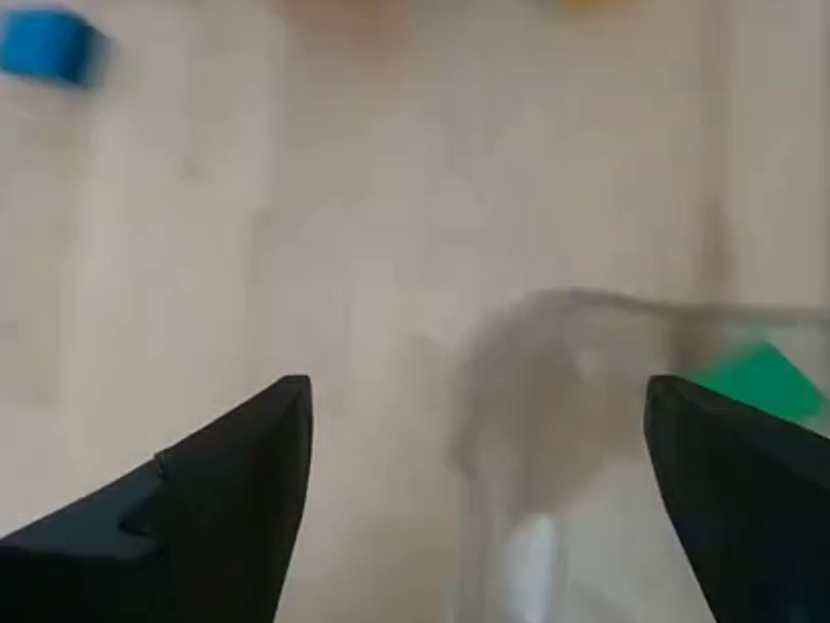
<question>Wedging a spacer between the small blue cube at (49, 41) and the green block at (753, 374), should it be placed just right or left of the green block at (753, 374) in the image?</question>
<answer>left</answer>
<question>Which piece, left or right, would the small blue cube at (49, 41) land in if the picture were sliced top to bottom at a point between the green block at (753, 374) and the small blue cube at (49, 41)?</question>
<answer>left</answer>
